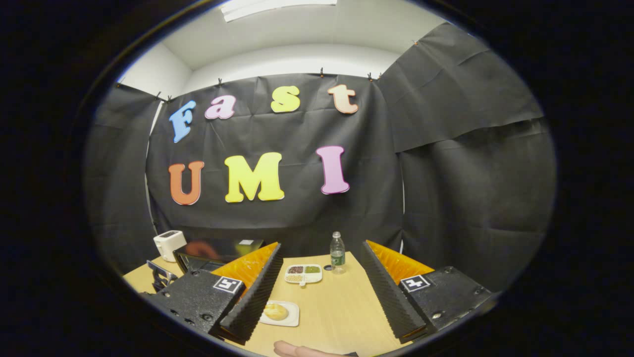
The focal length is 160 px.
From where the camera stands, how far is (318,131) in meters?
0.915

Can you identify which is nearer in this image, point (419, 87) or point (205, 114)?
point (419, 87)

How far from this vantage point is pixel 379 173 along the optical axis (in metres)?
0.915

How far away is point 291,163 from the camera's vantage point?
89.3 centimetres

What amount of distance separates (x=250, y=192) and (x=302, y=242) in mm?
439

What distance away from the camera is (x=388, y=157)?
91.6 centimetres

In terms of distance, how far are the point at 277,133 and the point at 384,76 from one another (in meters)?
0.930

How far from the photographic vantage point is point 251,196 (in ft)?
2.758

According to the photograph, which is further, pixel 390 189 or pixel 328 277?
pixel 390 189

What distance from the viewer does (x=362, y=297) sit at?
39.5 cm

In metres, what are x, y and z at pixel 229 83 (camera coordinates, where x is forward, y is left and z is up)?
(0.866, 0.706, 0.890)

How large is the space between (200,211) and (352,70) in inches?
65.23

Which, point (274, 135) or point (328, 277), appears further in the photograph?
point (274, 135)

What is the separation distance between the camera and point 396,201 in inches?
34.96

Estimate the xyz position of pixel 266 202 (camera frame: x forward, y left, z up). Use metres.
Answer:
(0.848, 0.290, -0.130)

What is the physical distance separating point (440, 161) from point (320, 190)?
0.653 m

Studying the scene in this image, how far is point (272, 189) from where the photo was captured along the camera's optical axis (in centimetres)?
86.2

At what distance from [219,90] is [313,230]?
134.7cm

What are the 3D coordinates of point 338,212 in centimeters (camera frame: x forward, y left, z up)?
(88.7, -11.7, -19.7)

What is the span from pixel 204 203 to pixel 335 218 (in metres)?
0.812

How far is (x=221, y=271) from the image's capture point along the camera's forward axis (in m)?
0.081
